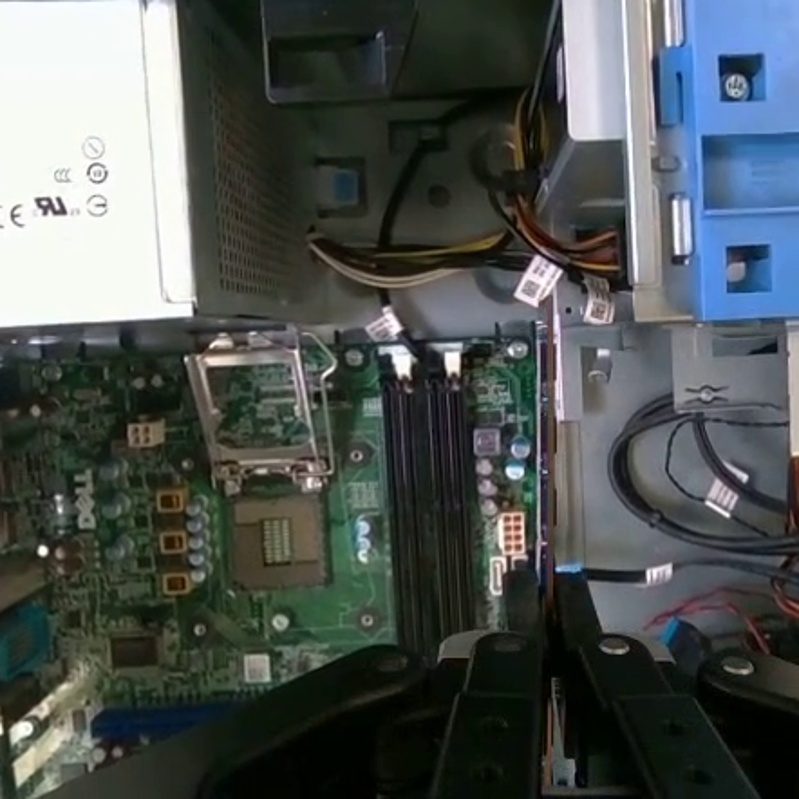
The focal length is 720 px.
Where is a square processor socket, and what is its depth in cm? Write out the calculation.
Position in the image: (281, 532)
Opposite edges: (275, 497), (281, 587)
Span in pixels = √((281 - 275)² + (587 - 497)²) = 90 px
Physical span ≈ 4.1 cm
Distance from the camera = focal length × physical span / span in pixels = 720 × 4.1 / 90 = 32.8 cm
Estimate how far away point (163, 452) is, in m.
0.314
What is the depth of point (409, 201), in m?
0.321
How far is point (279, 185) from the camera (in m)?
0.257
